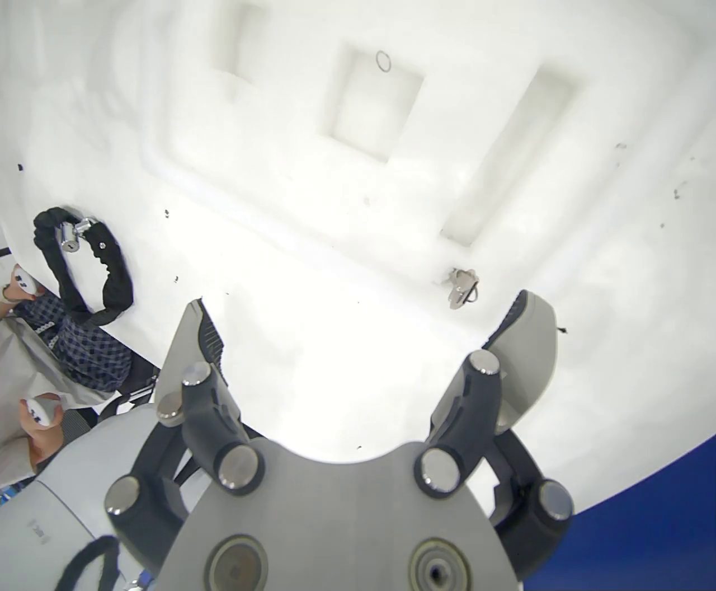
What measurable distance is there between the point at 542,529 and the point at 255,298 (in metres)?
0.271

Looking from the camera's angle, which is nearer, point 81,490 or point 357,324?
point 357,324

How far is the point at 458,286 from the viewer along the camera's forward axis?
15.9 cm

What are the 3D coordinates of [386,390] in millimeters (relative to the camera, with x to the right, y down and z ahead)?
(38, 105, 268)

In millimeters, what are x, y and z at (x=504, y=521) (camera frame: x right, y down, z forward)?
(40, 60, 63)

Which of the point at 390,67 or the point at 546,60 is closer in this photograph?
the point at 546,60

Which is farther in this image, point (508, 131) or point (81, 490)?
point (81, 490)

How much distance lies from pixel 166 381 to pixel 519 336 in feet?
0.385

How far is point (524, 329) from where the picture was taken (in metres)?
0.084

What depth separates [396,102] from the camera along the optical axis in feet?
0.447

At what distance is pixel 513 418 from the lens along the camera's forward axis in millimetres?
76

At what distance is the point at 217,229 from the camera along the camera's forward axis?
0.852 feet

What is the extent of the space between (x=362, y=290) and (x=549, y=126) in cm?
15.9

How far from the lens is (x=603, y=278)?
0.157m

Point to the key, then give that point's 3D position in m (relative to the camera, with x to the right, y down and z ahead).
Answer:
(461, 282), at (0.067, -0.002, 0.157)

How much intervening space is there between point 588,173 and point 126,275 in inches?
18.51

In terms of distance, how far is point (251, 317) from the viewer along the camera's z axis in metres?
0.297

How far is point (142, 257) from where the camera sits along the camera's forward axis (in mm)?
324
